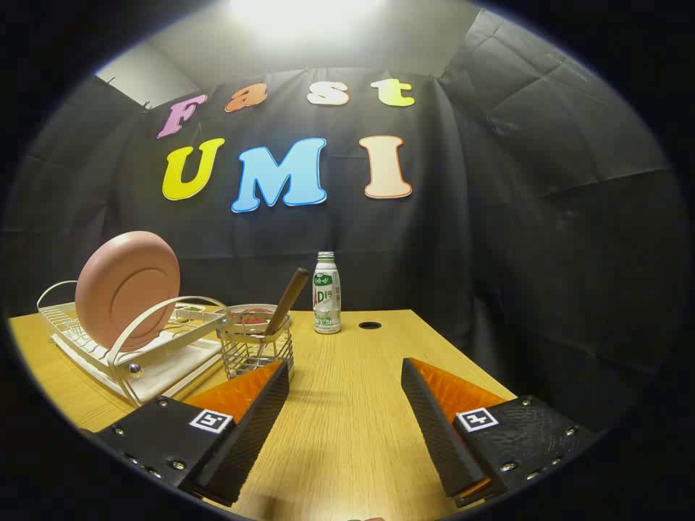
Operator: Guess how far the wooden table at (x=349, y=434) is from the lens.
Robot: ~16.9 centimeters
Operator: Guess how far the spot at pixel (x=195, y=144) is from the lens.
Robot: ~78.9 centimeters
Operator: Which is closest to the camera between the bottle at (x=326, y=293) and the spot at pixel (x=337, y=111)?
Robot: the bottle at (x=326, y=293)
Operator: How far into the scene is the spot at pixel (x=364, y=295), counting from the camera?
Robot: ~74.4 centimeters
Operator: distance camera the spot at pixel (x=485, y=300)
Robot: ~67.7 centimeters
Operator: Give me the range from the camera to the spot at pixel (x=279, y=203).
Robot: ~77.2 centimeters
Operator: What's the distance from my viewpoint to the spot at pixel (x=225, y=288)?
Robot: ~73.8 centimeters
